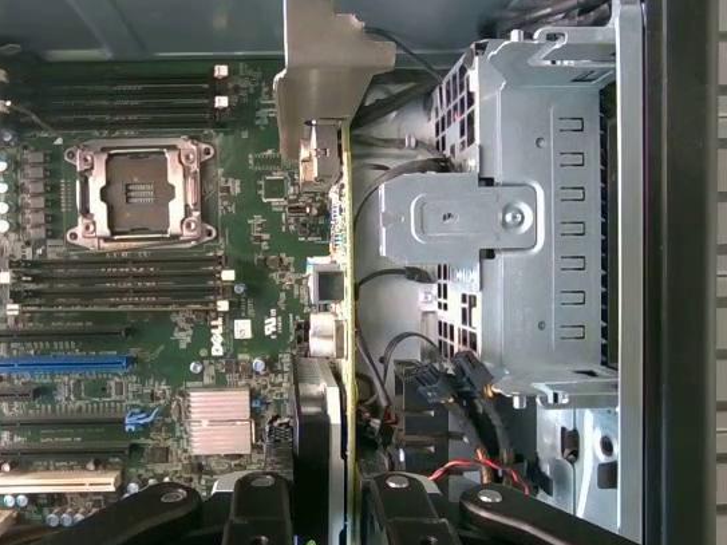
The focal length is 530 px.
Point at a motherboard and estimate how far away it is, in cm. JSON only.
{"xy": [127, 233], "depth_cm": 36.0}
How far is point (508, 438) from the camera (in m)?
0.28
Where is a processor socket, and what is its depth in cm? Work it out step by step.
Pixel: (139, 184)
Opposite edges: (78, 194), (202, 192)
Span in pixels = √((202 − 78)² + (194 − 192)²) = 124 px
Actual span ≈ 8.4 cm
Distance from the camera = focal length × actual span / span in pixels = 530 × 8.4 / 124 = 35.9 cm
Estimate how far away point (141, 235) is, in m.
0.36
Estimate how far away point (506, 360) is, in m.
0.29
